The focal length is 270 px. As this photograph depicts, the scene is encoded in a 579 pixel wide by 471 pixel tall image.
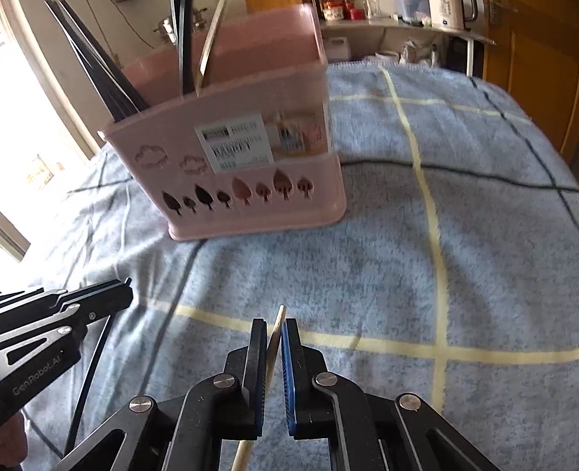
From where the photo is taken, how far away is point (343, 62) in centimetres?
117.7

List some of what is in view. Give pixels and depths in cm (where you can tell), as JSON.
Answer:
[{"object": "blue cloth", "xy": [469, 251], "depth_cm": 14.8}, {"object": "wooden door", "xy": [535, 45]}, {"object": "pale wooden chopstick", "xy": [242, 455]}]

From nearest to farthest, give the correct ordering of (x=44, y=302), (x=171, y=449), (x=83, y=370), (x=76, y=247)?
(x=171, y=449), (x=44, y=302), (x=83, y=370), (x=76, y=247)

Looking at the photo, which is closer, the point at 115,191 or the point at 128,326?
the point at 128,326

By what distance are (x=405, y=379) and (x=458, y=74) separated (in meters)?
0.490

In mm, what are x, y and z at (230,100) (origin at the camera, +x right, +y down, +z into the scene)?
(-29, -70, 123)

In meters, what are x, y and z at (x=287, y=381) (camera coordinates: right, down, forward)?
(0.000, 0.046, 0.077)

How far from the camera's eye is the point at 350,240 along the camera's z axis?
0.173 meters

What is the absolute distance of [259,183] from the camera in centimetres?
17.0

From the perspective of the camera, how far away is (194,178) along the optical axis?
0.544ft

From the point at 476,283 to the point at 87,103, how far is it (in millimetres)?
1592

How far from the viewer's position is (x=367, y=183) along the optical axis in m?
0.205

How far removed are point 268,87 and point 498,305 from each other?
17.6cm

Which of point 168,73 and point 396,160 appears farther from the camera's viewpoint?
point 396,160

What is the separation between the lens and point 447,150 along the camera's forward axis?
0.706ft

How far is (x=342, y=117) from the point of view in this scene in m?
0.282

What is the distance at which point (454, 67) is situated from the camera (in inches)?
38.51
